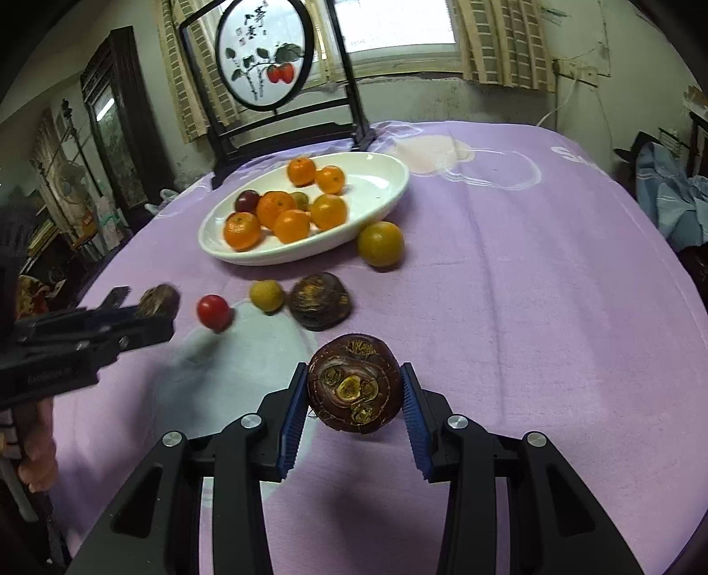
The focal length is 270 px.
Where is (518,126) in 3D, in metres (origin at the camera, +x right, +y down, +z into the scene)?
(0.352, -0.379, 0.421)

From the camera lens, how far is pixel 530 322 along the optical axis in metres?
0.16

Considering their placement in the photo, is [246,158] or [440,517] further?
[246,158]

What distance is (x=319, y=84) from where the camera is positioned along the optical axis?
85.6cm

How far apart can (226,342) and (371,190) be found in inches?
9.27

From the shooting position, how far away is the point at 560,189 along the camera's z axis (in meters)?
0.25

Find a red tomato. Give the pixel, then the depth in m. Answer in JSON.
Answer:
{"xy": [214, 312], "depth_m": 0.199}

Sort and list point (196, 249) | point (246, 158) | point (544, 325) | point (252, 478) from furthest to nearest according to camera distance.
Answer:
point (246, 158) → point (196, 249) → point (544, 325) → point (252, 478)

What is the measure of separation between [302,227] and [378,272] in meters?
0.08

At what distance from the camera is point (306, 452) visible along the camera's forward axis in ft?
0.44

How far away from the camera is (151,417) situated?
160 mm

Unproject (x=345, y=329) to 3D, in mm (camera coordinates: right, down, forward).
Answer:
(-7, 19, 188)

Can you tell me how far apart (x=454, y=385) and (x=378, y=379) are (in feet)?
0.21

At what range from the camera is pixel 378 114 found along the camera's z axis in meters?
0.93

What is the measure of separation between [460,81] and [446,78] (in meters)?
0.06

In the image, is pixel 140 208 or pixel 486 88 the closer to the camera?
pixel 486 88

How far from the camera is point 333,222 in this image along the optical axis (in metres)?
0.24

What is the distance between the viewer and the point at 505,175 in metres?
0.29
